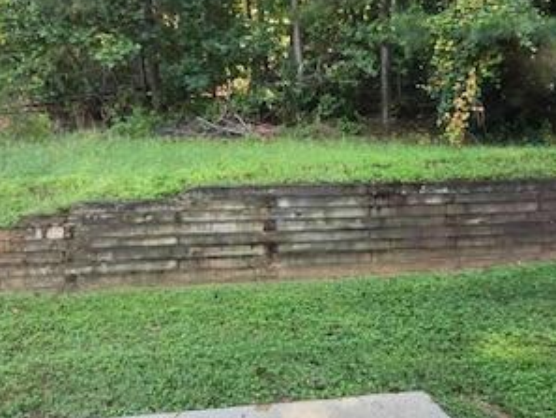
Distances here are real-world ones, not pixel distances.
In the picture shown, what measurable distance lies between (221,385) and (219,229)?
4.28ft

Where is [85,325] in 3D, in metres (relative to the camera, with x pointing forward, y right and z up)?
(3.01, -1.06, -0.63)

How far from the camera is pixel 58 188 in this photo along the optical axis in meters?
3.59

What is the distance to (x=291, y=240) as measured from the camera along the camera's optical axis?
370cm

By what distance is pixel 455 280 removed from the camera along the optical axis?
12.0 feet

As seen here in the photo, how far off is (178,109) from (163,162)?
326 centimetres

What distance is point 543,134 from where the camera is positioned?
6.56 meters

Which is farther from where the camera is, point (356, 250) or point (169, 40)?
point (169, 40)

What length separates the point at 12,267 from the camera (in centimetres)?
340

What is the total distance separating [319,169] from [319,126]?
2.88 m

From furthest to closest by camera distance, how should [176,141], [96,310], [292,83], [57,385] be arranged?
[292,83] > [176,141] > [96,310] > [57,385]

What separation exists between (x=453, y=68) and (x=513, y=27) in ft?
2.47

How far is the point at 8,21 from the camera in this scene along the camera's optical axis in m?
6.77

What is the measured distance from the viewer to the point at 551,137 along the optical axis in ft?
21.3

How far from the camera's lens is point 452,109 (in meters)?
6.09

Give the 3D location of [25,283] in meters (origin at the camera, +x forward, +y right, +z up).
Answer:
(3.42, -1.59, -0.46)

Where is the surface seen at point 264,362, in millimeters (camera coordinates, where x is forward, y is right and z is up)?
(2643, -62, -726)

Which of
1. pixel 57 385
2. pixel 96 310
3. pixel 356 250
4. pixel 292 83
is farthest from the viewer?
pixel 292 83

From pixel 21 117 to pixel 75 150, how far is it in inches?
94.3

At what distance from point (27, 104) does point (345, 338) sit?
6217mm

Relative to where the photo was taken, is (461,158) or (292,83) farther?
(292,83)

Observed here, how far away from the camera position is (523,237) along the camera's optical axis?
4043 mm

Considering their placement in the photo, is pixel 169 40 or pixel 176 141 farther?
pixel 169 40
